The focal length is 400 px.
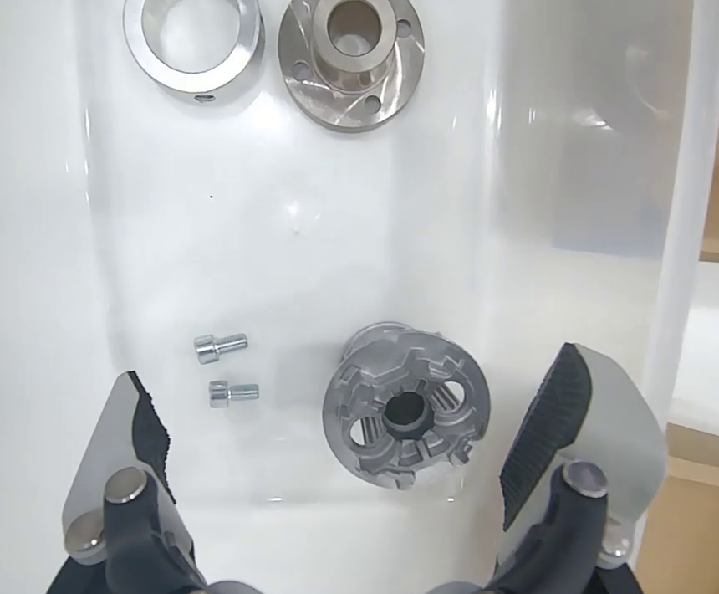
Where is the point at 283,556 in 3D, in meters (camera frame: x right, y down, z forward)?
(-0.041, 0.137, 0.201)

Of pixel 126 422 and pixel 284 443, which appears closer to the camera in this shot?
pixel 126 422

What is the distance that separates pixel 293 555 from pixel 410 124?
8.68 inches

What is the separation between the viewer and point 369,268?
189 millimetres

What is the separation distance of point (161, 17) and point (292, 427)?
7.42 inches

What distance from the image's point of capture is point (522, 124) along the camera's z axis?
17.9 centimetres

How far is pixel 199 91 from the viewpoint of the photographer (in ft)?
0.533

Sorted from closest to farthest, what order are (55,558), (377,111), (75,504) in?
(75,504), (377,111), (55,558)

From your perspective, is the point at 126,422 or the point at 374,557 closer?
the point at 126,422

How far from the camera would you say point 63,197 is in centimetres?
17.5

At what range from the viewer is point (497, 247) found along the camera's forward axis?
0.187 m

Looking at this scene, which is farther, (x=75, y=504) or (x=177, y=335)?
(x=177, y=335)

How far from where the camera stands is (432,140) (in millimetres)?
182

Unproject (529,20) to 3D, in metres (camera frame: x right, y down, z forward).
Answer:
(0.072, -0.118, 0.172)

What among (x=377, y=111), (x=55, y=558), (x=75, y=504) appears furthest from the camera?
(x=55, y=558)

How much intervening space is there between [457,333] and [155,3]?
189 mm

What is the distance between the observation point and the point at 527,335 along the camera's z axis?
0.192 m

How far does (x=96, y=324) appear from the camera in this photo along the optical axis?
0.183 metres

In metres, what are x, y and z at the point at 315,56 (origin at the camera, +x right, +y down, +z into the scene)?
(-0.017, -0.090, 0.155)

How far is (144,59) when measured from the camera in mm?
159

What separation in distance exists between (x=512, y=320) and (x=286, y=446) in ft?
0.416

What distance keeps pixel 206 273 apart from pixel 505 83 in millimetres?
157

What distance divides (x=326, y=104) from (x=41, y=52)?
0.399ft
